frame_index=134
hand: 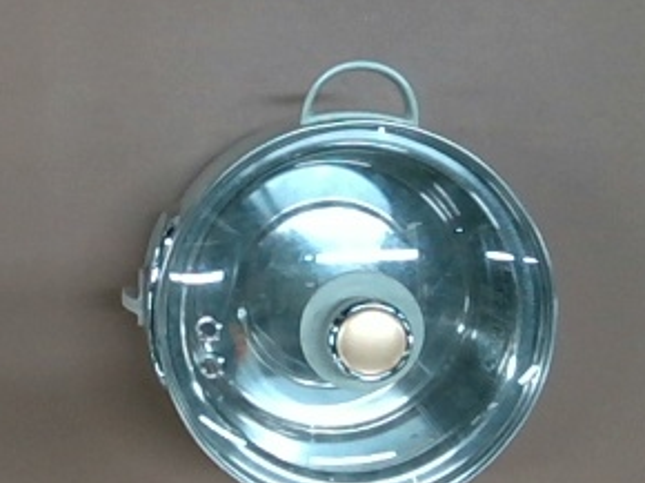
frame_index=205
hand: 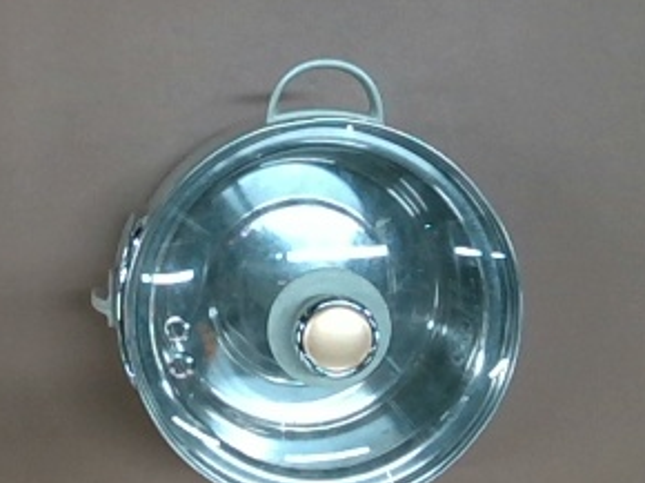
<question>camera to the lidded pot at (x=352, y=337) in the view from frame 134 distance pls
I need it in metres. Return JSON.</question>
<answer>{"result_m": 0.467}</answer>
